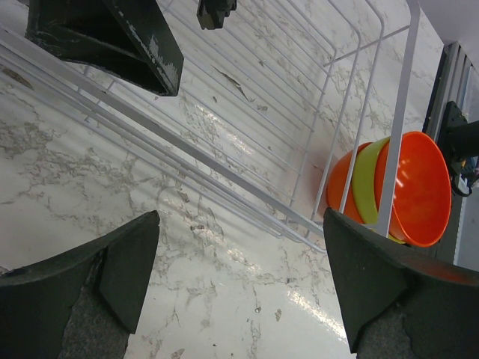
1. Moving the orange bowl at (421, 203) toward the rack at (255, 87): is that a move to the left or to the right in this view?
left
2. If someone slid the rack at (255, 87) over to the orange bowl at (421, 203), would it travel up or down in the frame?
down
3. Would the fingertips overshoot the level of the orange bowl at (421, 203) were the gripper moved 5 centimetres forward along its axis? Write 1 for yes and 0 for no.
0
4. moving the gripper 40 centimetres forward: do the fingertips end up short of the rack at (255, 87)? Write 1 for yes and 0 for no.
0
